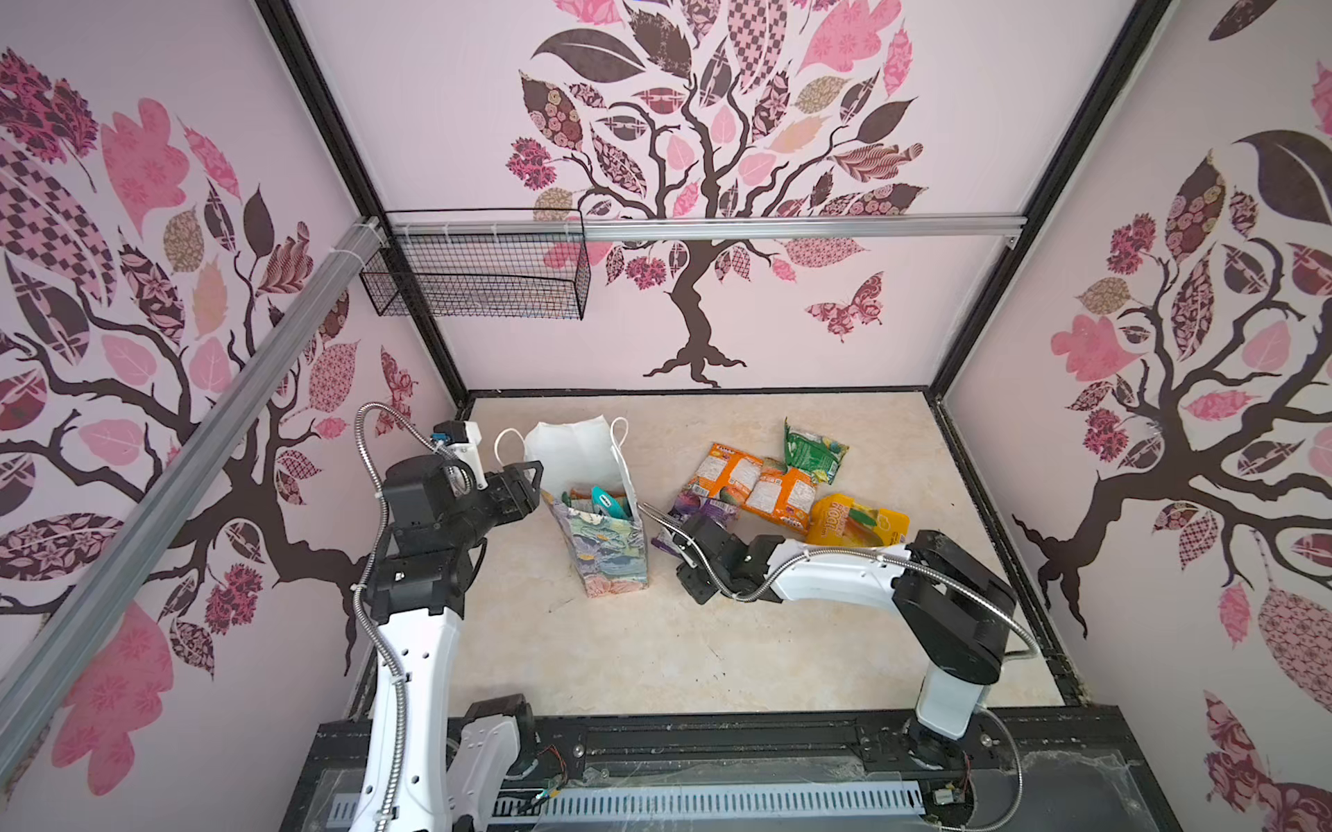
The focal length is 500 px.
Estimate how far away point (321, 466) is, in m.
0.79
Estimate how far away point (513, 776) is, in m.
0.72
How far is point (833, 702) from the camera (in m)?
0.80
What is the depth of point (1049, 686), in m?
0.82
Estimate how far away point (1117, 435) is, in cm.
78.3
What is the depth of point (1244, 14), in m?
0.60
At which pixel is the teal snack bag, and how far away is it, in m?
(601, 498), 0.817 m
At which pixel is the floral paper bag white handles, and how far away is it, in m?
(593, 504), 0.823 m
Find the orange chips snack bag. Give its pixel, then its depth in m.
(576, 499), 0.952 m
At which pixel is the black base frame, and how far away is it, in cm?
(988, 789), 72.8 cm
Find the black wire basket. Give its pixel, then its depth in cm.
(470, 277), 122.8 cm
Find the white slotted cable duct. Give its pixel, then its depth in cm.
(895, 798), 72.1 cm
